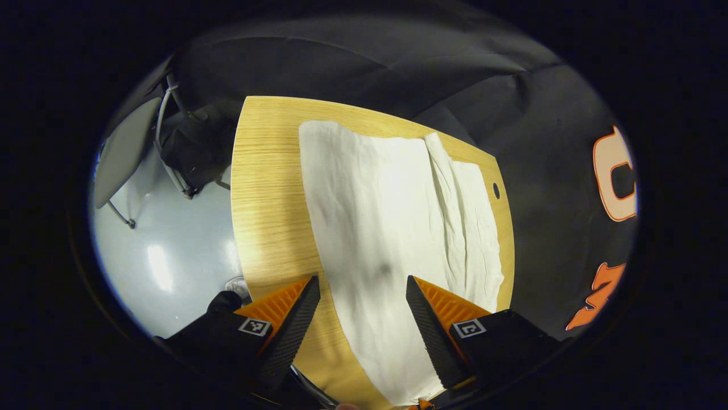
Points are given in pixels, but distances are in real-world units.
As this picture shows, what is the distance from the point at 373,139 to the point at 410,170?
66 millimetres

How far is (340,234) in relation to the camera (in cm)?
16.4

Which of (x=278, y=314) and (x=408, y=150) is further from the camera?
(x=408, y=150)

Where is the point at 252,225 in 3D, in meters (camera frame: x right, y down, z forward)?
(-0.088, 0.016, 0.126)

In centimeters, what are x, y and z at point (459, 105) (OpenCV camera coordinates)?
(32.1, -39.1, 45.1)

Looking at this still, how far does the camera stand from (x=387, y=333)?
161 millimetres

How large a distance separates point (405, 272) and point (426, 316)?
0.108 metres

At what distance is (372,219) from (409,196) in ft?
0.209

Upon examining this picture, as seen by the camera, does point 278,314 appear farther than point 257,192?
No

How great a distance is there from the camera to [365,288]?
0.166 m

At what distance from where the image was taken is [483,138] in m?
0.474

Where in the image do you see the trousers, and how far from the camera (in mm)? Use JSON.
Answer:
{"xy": [387, 228], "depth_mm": 193}

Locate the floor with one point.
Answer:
[165,257]

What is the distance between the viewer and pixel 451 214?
24.4cm

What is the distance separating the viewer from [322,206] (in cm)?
15.8

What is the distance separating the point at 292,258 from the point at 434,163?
235mm

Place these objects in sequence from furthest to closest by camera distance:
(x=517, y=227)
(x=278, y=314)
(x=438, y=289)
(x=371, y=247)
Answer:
(x=517, y=227), (x=371, y=247), (x=438, y=289), (x=278, y=314)

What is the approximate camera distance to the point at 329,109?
18.3cm

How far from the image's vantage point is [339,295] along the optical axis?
150 millimetres
